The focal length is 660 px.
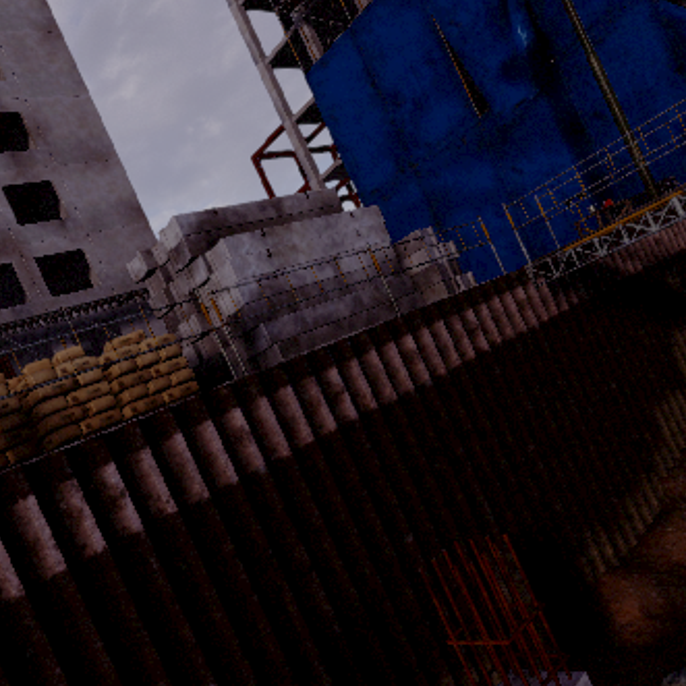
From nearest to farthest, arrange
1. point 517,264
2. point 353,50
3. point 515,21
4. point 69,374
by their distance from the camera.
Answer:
point 69,374 < point 515,21 < point 517,264 < point 353,50

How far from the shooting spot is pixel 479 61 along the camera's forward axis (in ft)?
107

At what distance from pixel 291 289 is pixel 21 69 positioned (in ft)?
109

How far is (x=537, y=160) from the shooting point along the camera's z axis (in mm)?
32318

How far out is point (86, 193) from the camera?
119 ft

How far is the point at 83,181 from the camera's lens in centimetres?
3649

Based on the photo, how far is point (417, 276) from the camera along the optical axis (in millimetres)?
14012

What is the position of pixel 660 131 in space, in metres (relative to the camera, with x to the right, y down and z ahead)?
(12.23, -8.08, 29.03)

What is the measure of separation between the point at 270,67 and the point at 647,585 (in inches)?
1553

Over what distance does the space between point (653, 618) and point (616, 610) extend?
599mm

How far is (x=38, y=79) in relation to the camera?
3690 cm

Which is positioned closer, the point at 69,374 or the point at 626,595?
the point at 69,374

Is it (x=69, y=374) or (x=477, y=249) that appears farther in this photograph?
(x=477, y=249)

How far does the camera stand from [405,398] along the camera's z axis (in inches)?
445

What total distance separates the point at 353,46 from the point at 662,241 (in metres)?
22.4

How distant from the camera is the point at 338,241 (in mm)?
12487

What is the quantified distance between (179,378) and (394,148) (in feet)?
97.1

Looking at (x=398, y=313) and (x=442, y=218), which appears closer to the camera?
(x=398, y=313)

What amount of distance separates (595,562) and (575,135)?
889 inches

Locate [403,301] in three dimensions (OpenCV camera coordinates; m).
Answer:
(1.08, -0.73, 13.13)

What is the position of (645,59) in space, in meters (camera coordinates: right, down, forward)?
(11.44, -10.73, 28.82)

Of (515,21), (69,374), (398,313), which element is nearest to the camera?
(69,374)

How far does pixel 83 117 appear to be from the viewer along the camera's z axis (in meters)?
38.0
